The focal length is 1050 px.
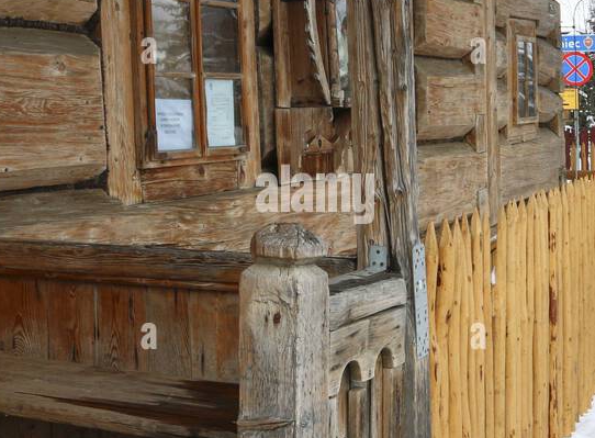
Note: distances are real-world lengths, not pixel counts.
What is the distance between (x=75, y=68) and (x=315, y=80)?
1867 millimetres

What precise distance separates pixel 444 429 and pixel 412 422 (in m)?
0.84

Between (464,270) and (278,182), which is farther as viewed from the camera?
(278,182)

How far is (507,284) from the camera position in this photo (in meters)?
4.92

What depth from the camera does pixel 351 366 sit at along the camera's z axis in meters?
2.92

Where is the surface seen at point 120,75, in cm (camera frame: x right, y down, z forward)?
(-77, -62, 457)

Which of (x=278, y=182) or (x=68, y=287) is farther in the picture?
(x=278, y=182)

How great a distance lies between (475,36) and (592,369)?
112 inches

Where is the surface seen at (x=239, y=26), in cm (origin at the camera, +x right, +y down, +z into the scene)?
(-29, -98, 541)

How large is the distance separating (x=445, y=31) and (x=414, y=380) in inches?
187

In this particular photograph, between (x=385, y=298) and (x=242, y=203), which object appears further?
(x=242, y=203)

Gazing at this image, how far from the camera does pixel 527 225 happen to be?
5302 mm

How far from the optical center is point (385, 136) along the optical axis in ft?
10.7

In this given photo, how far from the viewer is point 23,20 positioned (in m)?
4.21

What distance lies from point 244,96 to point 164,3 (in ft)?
2.43

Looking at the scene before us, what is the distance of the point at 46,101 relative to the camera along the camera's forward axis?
166 inches

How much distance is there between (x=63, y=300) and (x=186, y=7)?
209 cm

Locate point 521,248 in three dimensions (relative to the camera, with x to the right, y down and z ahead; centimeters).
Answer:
(113, 15, 524)

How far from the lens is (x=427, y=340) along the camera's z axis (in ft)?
11.2

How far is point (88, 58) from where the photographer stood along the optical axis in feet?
14.5

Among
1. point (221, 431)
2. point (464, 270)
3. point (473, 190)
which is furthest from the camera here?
point (473, 190)

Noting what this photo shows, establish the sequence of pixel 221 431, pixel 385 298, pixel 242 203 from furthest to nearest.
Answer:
pixel 242 203
pixel 385 298
pixel 221 431

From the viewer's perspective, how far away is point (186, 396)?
2828mm
